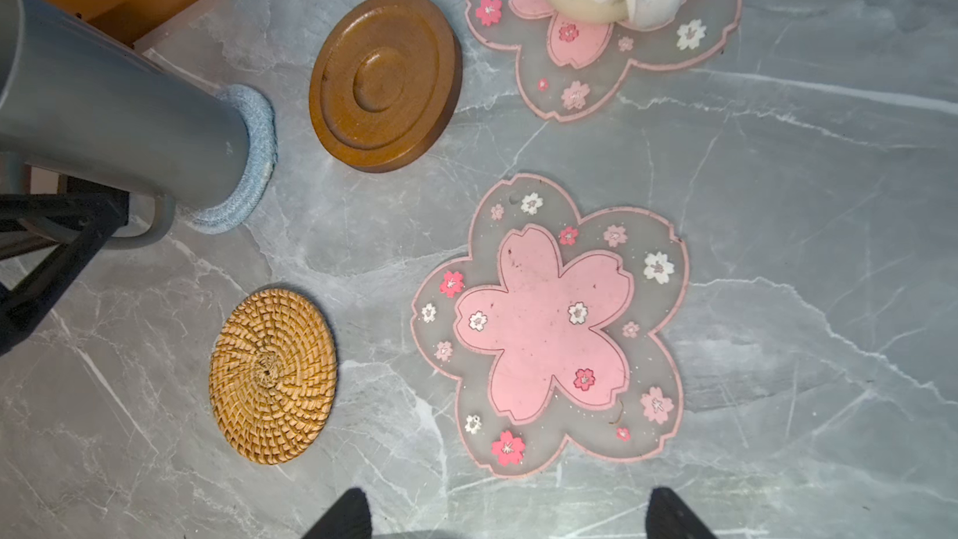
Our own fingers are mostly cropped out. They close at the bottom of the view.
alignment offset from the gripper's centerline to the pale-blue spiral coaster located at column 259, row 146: 18 centimetres to the left and 5 centimetres up
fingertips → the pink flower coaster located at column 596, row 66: 21 centimetres
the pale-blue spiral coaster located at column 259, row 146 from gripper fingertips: 30 centimetres
